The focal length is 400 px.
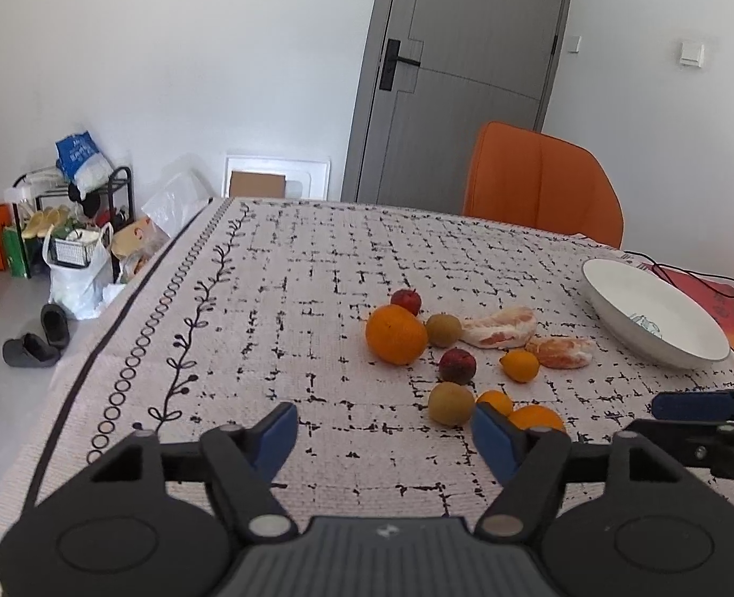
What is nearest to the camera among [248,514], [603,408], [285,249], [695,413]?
[248,514]

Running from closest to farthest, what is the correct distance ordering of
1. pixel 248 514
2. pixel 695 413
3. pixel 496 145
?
pixel 248 514
pixel 695 413
pixel 496 145

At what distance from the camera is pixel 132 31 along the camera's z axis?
121.8 centimetres

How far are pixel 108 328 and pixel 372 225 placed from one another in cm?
33.0

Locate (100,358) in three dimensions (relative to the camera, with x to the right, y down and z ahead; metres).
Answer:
(-0.177, 0.037, 0.218)

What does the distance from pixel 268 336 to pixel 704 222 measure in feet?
3.889

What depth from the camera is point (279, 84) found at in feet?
4.841

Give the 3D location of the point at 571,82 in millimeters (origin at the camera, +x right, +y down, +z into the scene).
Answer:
(890, -974, 1404)

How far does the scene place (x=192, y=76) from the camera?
139.3 centimetres

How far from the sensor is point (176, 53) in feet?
4.343

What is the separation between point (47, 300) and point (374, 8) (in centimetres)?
189.8

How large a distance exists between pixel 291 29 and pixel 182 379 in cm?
163.7

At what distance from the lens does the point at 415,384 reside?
0.834 feet

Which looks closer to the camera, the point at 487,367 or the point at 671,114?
the point at 487,367

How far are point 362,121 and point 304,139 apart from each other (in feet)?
0.856

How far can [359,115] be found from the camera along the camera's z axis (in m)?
1.574

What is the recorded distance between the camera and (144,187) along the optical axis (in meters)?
1.596

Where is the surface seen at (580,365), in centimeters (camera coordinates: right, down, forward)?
(17.5, 5.4, 28.9)

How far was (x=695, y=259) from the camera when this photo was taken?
33.43 inches

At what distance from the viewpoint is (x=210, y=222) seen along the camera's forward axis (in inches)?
17.12

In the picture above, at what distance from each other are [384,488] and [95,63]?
202.6cm

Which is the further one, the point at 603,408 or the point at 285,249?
the point at 285,249

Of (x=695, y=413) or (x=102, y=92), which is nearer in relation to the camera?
(x=695, y=413)
